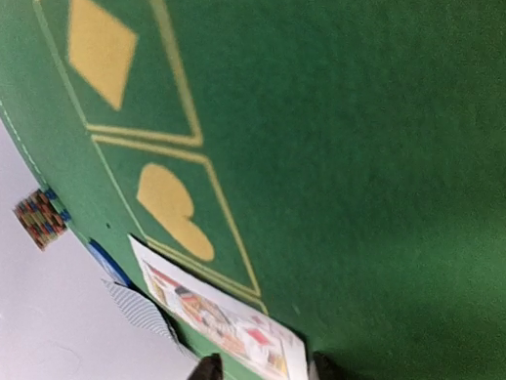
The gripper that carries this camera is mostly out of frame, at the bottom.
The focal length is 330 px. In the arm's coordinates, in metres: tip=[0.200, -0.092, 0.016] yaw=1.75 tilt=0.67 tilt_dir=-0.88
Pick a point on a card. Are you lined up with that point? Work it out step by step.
Card: pixel (243, 333)
Spot straight below the gripper: (284, 347)
Gap right in the picture ≈ -0.019 m
Gap up in the picture ≈ -0.013 m (as if seen from straight overhead; perspective puts the point's pixel above the landing spot)
Picture right, in the arm's axes = (cos(yaw), sin(yaw)) = (cos(1.75), sin(1.75)) = (-0.178, 0.984)
Picture up, in the arm's axes = (-sin(yaw), cos(yaw)) = (-0.984, -0.178)
Move = gap right × picture right + gap up × picture up = -0.019 × (-0.178, 0.984) + (-0.013) × (-0.984, -0.178) = (0.016, -0.016) m
Goal = tip + move = (0.200, -0.092) + (0.016, -0.016) = (0.216, -0.108) m
Distance to move = √(0.016² + (-0.016)²) = 0.023 m
Lined up (within 0.02 m)? 0.023 ≥ 0.02, so no
